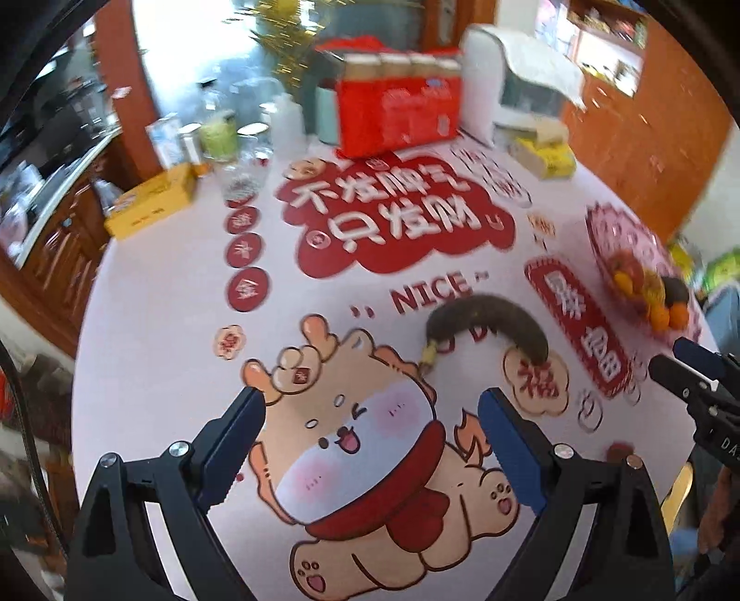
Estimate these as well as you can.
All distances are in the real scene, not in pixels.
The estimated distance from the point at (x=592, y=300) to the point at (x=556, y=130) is 40.4 cm.
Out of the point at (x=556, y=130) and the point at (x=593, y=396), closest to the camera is the point at (x=593, y=396).
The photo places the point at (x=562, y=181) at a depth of 47.1 cm.
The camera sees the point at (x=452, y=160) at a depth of 47.1 cm.
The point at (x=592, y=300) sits 30.2 cm from the camera.
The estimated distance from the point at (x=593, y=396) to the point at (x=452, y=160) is 46.1 cm.
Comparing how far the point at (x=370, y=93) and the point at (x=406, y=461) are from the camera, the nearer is the point at (x=406, y=461).
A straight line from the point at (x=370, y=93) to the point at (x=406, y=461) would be 49.6 cm long.
